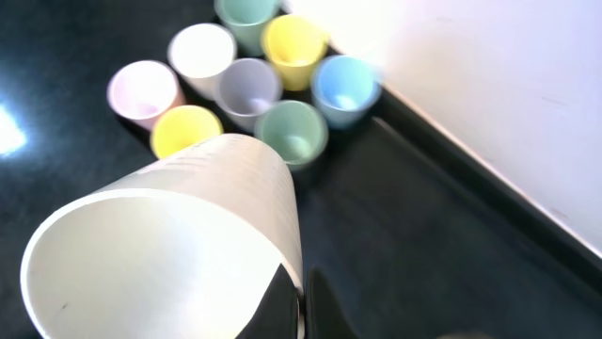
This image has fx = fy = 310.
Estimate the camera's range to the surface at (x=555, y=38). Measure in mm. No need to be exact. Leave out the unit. 238
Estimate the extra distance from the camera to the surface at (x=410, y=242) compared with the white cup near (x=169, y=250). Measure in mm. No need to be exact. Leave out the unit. 293
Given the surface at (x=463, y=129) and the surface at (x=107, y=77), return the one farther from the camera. surface at (x=107, y=77)
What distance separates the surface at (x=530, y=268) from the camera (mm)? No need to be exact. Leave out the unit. 402
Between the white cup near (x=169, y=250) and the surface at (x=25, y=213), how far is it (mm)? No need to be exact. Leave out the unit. 430
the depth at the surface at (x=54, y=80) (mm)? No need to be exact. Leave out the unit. 454
